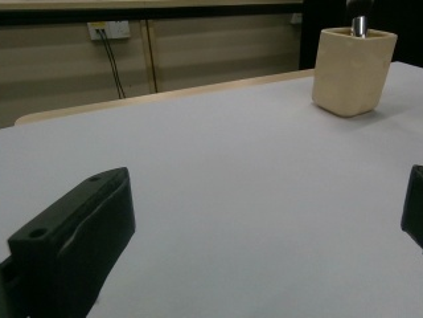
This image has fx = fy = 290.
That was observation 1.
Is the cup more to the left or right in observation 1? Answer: right
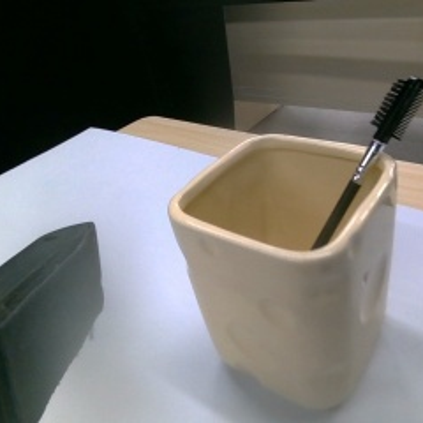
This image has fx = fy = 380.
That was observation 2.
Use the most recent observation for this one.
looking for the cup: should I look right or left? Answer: right
